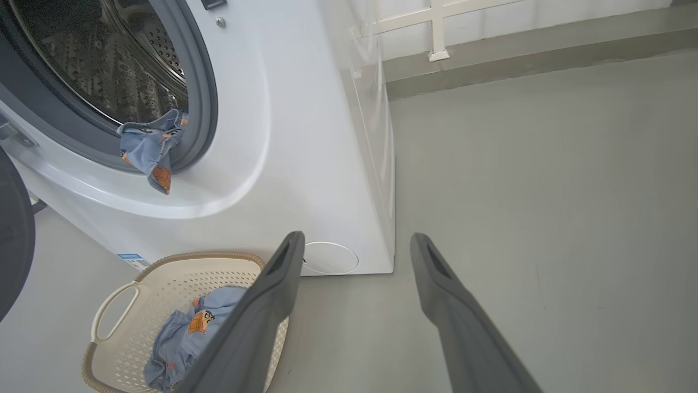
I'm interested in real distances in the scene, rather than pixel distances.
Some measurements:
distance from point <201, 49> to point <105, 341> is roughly 18.1 inches
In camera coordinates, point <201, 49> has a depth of 9.9 inches.
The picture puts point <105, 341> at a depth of 15.7 inches.
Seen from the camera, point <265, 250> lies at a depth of 18.0 inches.
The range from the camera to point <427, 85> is 36.6 inches.
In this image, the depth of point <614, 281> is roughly 14.7 inches.
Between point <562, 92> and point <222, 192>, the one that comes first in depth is point <222, 192>.
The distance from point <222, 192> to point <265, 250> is 5.1 inches.
